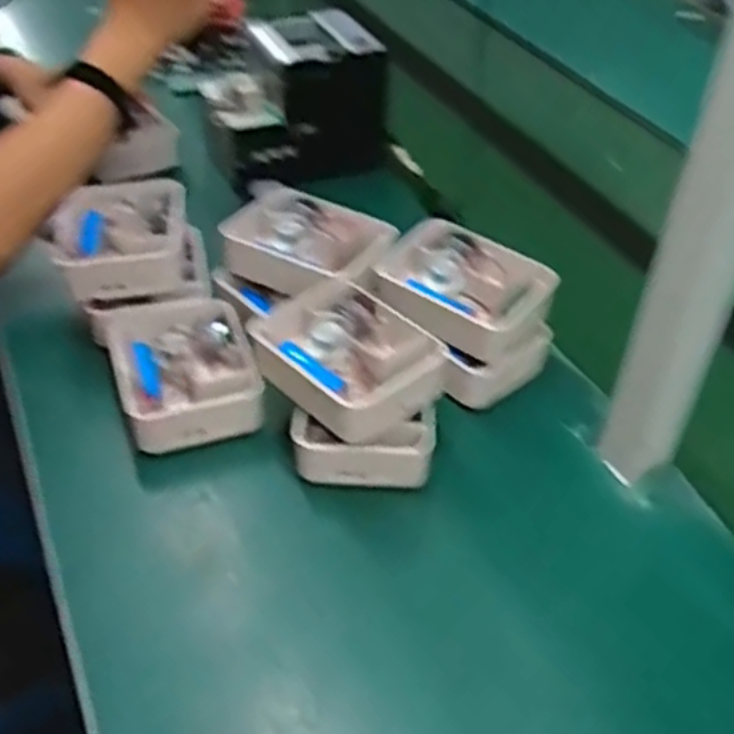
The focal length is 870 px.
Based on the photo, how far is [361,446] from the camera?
624 mm

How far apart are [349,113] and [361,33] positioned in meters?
0.09

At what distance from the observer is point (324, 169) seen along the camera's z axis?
100.8cm

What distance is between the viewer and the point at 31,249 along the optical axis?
77.4cm

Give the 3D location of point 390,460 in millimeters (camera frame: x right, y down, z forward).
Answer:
(18, 67, 631)

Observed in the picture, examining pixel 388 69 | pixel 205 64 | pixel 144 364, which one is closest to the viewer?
pixel 144 364

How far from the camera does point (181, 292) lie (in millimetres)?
764

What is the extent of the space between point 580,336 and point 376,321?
17.52 inches

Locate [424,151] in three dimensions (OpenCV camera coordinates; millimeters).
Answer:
(65, -246, 982)

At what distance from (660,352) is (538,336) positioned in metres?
0.15

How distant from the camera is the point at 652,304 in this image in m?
0.57

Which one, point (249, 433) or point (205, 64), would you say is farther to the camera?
point (205, 64)

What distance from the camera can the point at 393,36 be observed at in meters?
0.95

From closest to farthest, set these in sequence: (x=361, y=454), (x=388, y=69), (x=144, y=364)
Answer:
(x=361, y=454)
(x=144, y=364)
(x=388, y=69)

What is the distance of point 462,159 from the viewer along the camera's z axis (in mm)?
965

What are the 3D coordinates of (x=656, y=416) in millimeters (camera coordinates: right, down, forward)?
(207, 35, 614)

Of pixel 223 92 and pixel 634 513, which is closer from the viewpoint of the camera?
pixel 634 513

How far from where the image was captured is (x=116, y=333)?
0.73 metres

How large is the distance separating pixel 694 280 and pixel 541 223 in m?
0.47

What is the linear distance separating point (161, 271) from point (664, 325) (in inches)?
16.40

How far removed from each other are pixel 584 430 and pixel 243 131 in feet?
1.55

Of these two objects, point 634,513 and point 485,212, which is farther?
point 485,212

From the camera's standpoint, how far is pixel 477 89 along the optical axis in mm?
984
